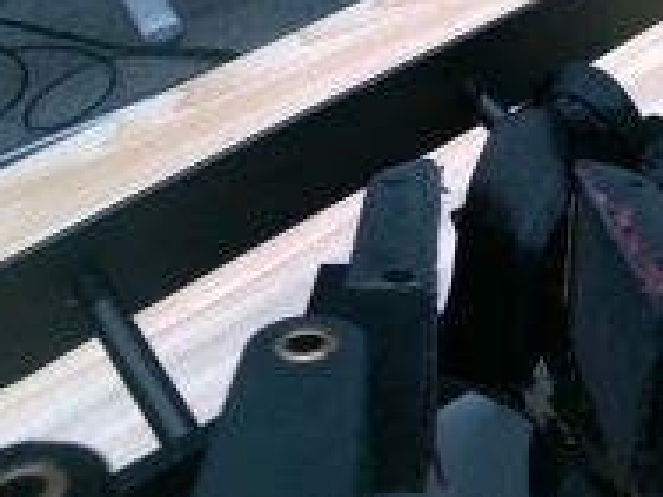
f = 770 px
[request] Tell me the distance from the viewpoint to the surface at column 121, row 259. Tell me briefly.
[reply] 11.0 cm.
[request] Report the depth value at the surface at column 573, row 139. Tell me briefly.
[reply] Maybe 10.1 cm.
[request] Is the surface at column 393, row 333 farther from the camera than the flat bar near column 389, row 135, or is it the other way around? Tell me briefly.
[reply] The flat bar near column 389, row 135, I'd say.
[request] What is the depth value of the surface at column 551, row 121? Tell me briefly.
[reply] That's 9.9 cm.
